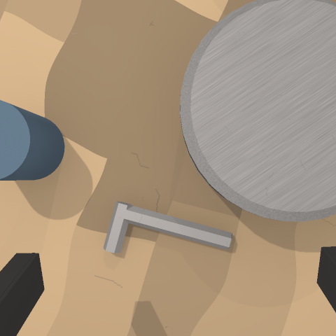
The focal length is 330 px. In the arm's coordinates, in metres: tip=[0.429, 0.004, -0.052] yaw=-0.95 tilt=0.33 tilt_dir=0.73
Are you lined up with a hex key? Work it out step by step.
Hex key: at (160, 225)
Going straight down, the gripper lands at: (186, 238)
Offset right in the picture ≈ -0.012 m
Offset up in the picture ≈ 0.006 m
Picture right, in the arm's axes = (cos(yaw), sin(yaw)) = (cos(-0.95), sin(-0.95)) = (0.582, -0.813)
Picture up, in the arm's axes = (-sin(yaw), cos(yaw)) = (0.813, 0.582)
Move = offset right * picture right + offset up * picture up = -0.012 * (0.582, -0.813) + 0.006 * (0.813, 0.582) = (-0.002, 0.013) m
Target = tip + move = (0.429, 0.004) + (-0.002, 0.013) = (0.427, 0.017) m
Length of the move = sqrt((-0.002)^2 + 0.013^2) = 0.013 m
Lined up (within 0.02 m)? 0.013 < 0.02, so yes
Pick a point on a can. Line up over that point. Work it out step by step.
Can: at (294, 108)
Going straight down, the gripper lands at: (186, 238)
Offset right in the picture ≈ 0.039 m
Offset up in the picture ≈ 0.052 m
Picture right, in the arm's axes = (cos(yaw), sin(yaw)) = (cos(-0.95), sin(-0.95)) = (0.582, -0.813)
Picture up, in the arm's axes = (-sin(yaw), cos(yaw)) = (0.813, 0.582)
Move = offset right * picture right + offset up * picture up = 0.039 * (0.582, -0.813) + 0.052 * (0.813, 0.582) = (0.065, -0.001) m
Target = tip + move = (0.429, 0.004) + (0.065, -0.001) = (0.494, 0.003) m
Length of the move = sqrt(0.065^2 + (-0.001)^2) = 0.065 m
Lined up to begin with (within 0.02 m)? 0.065 >= 0.02, so no
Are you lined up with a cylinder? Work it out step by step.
Cylinder: at (3, 142)
Going straight down, the gripper lands at: (186, 238)
Offset right in the picture ≈ -0.066 m
Offset up in the picture ≈ 0.041 m
Picture right, in the arm's axes = (cos(yaw), sin(yaw)) = (cos(-0.95), sin(-0.95)) = (0.582, -0.813)
Picture up, in the arm's axes = (-sin(yaw), cos(yaw)) = (0.813, 0.582)
Move = offset right * picture right + offset up * picture up = -0.066 * (0.582, -0.813) + 0.041 * (0.813, 0.582) = (-0.005, 0.078) m
Target = tip + move = (0.429, 0.004) + (-0.005, 0.078) = (0.424, 0.082) m
Length of the move = sqrt((-0.005)^2 + 0.078^2) = 0.078 m
Lined up (within 0.02 m)? 0.078 >= 0.02, so no
